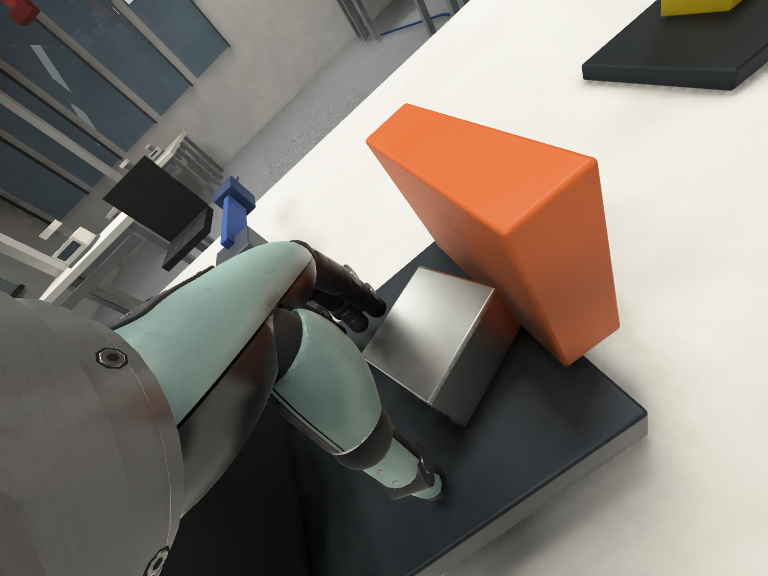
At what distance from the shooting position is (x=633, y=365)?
0.522 ft

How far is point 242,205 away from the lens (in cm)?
45.1

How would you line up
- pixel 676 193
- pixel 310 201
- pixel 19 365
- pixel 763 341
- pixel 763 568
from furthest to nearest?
pixel 310 201
pixel 676 193
pixel 763 341
pixel 763 568
pixel 19 365

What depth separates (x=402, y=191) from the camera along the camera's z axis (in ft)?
0.61

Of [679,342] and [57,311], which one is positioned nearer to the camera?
[57,311]

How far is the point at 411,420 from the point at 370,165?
0.38m

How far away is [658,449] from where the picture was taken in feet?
0.45

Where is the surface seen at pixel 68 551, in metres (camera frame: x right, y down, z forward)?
(-0.032, 0.027, 0.032)

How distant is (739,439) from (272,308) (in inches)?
7.34

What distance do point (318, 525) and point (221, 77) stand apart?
6.63 meters

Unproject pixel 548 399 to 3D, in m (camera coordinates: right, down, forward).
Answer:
(0.073, 0.050, 0.141)

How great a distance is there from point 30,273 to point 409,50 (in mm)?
6071

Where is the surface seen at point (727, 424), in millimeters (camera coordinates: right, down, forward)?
(142, 57, 131)

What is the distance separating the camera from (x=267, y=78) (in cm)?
534.4

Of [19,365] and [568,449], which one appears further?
[568,449]

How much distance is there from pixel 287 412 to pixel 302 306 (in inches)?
1.46

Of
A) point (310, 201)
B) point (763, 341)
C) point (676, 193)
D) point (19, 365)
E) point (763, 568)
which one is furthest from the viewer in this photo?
point (310, 201)

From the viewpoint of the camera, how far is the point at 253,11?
15.839 ft

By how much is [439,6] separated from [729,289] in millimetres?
4689

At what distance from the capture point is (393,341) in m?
0.16

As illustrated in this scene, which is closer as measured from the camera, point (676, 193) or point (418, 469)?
point (418, 469)

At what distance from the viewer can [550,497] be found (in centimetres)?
14.3

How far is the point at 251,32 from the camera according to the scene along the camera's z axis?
16.248 ft
